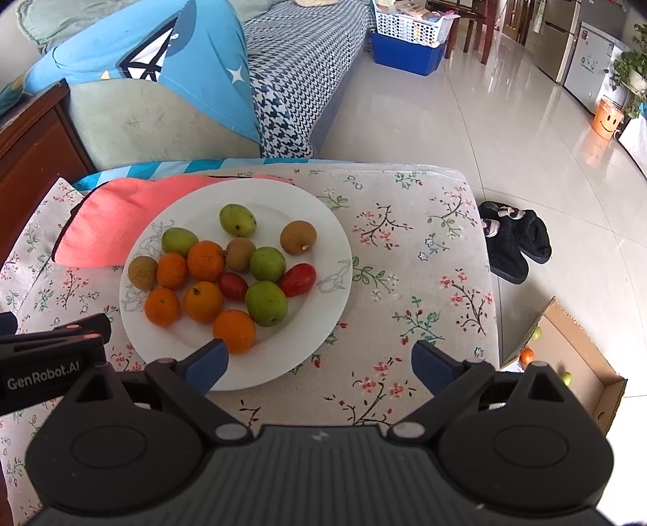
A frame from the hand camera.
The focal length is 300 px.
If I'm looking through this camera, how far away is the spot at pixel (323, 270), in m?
Along the camera's viewing axis, the spot at pixel (323, 270) is 0.241 m out.
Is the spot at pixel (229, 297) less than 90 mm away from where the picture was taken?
No
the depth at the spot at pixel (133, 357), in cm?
From where the picture was taken, the spot at pixel (133, 357) is about 21.1 cm away.
